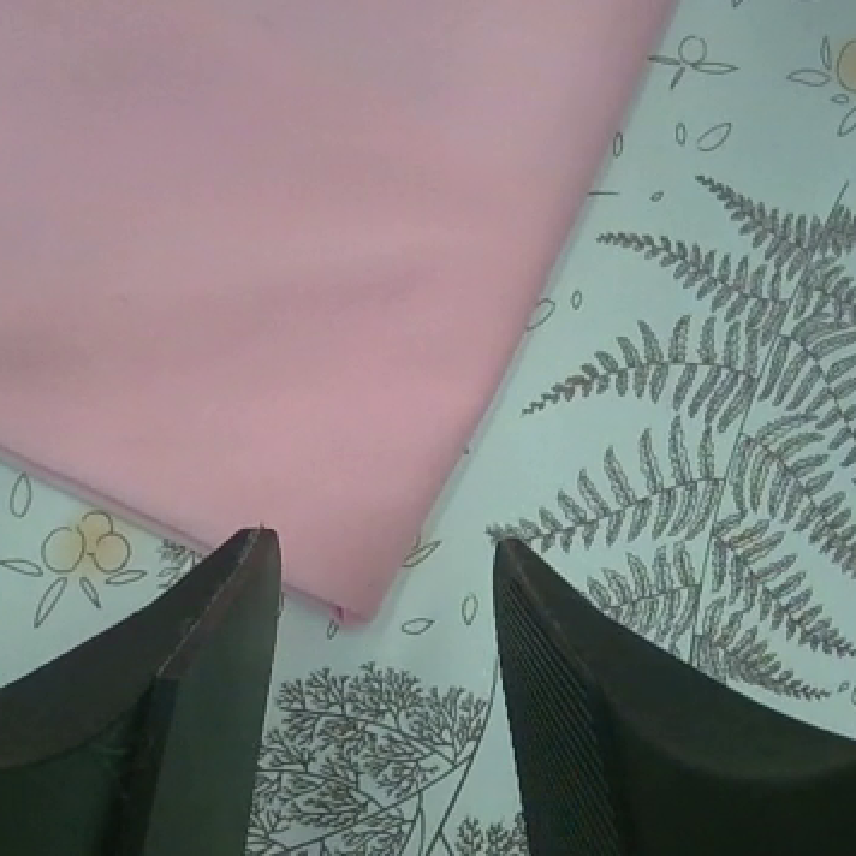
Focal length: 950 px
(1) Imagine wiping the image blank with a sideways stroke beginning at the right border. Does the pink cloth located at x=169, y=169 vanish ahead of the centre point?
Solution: No
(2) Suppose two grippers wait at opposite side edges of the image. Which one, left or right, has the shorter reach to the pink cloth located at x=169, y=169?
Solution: Left
